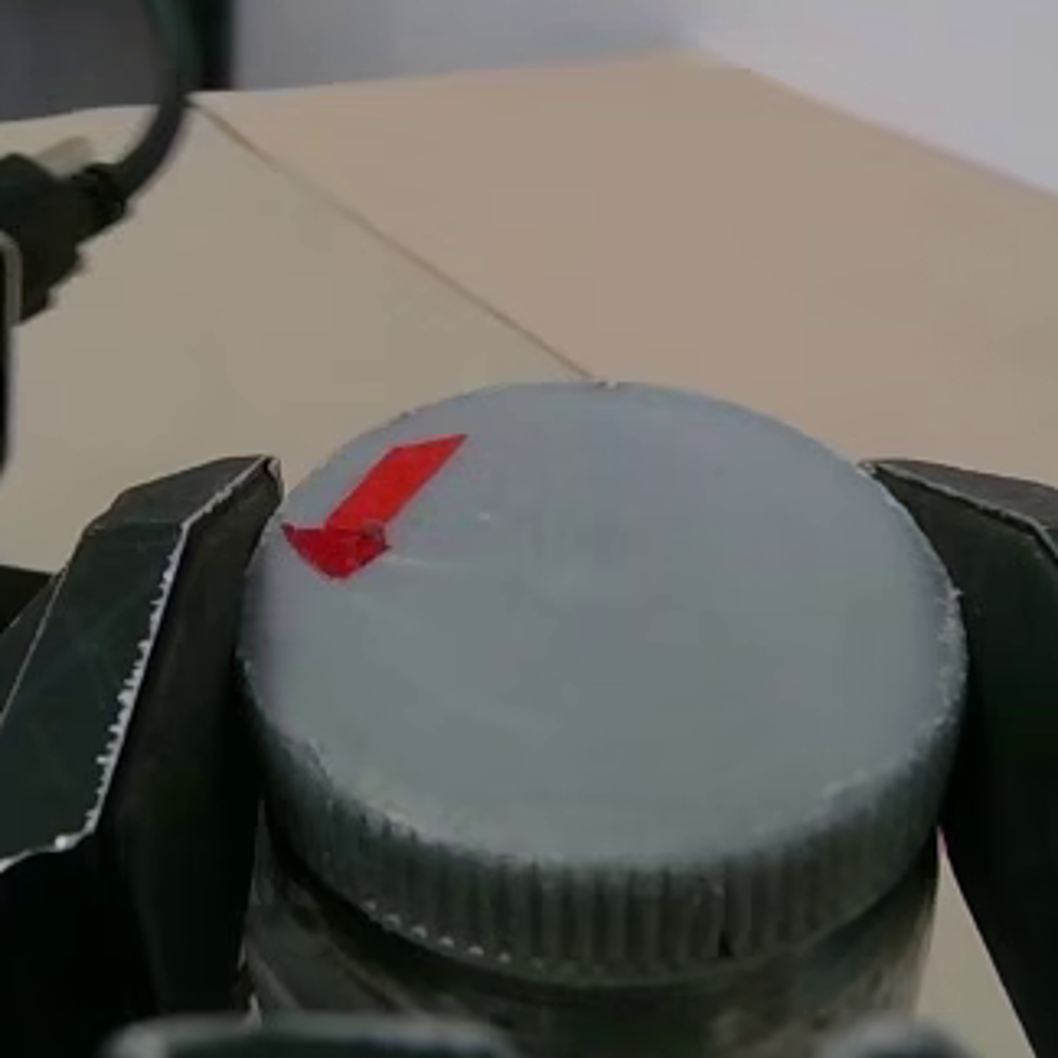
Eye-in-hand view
Q1. width of the grey ribbed lid at (605,657)?
A1. 4.2 cm

